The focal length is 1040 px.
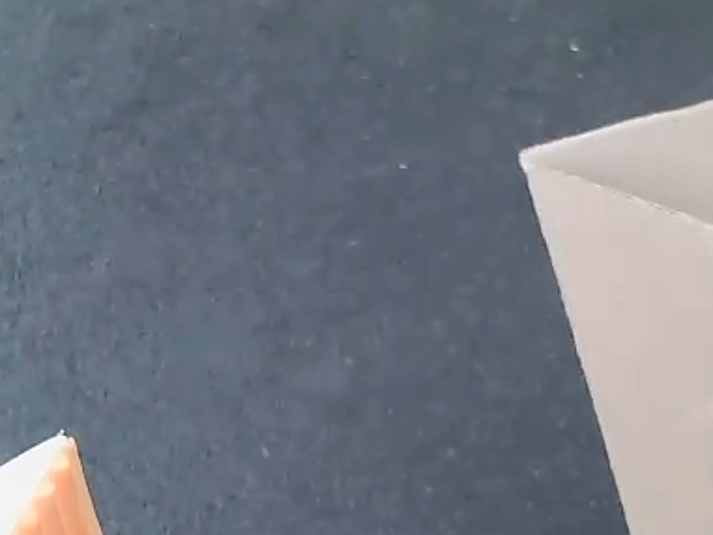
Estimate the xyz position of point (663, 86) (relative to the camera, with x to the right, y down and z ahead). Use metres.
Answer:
(0.104, -0.063, 0.338)

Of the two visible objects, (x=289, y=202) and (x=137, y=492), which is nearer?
(x=137, y=492)

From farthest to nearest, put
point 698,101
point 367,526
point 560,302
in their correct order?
point 698,101 > point 560,302 > point 367,526

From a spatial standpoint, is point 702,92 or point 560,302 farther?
point 702,92

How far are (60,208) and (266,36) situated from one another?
9.4cm

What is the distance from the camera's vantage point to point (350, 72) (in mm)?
347

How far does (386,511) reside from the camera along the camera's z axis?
289mm

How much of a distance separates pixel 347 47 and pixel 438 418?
5.25 inches

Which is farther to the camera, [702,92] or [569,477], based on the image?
[702,92]

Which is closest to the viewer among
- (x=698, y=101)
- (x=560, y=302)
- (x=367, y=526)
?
(x=367, y=526)

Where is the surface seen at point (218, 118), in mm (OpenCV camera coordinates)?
(-48, -50, 343)

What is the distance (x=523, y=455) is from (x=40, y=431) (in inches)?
5.87

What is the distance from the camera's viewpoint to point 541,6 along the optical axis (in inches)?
13.91

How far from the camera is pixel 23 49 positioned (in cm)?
36.2

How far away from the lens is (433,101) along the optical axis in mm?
340

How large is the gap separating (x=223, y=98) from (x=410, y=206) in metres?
0.077

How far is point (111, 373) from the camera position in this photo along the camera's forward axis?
1.019ft

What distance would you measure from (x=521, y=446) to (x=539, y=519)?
2.2 centimetres

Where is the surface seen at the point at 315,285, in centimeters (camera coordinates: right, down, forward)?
(-1.3, 0.5, 31.7)

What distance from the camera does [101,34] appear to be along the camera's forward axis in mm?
361

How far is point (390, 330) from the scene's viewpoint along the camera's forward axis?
1.018 ft

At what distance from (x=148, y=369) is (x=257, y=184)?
0.070 m

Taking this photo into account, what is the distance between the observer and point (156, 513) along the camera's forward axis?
29.3 cm
